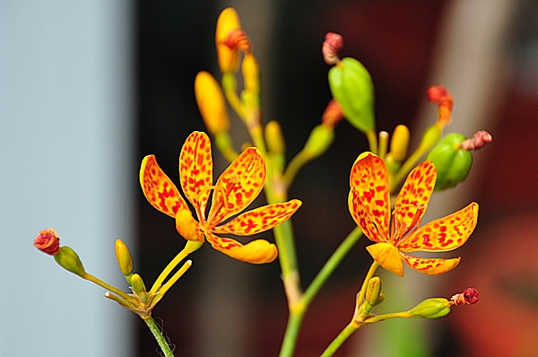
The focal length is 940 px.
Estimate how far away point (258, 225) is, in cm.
22.7
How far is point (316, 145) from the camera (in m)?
0.323
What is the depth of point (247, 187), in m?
0.235
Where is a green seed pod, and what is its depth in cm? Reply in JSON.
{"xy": [353, 92], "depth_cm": 27.2}
